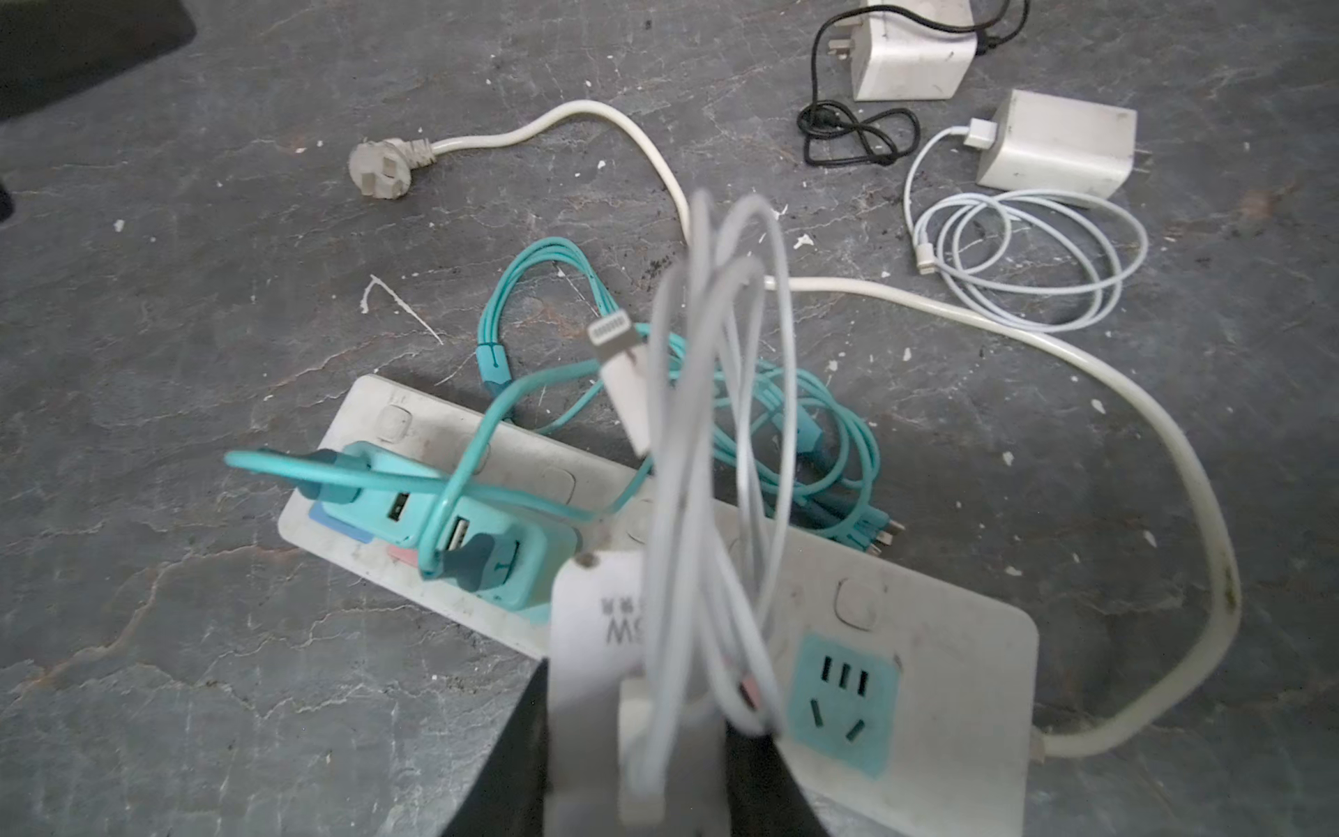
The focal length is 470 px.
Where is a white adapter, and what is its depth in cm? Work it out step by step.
Pixel: (1057, 144)
Edge pixels: (1045, 188), (1053, 95)
Size in pixels = sqrt((1053 - 1045)^2 + (188 - 95)^2) = 93 px
Real size ≈ 4.6 cm
Depth = focal length * real size / size in pixels = 470 * 4.6 / 93 = 23.2 cm
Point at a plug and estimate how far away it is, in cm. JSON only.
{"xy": [383, 161], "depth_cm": 28.1}
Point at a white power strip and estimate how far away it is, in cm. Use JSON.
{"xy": [955, 640], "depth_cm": 16.6}
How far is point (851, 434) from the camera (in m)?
0.216
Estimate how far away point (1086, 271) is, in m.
0.240
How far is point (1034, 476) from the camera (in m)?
0.211
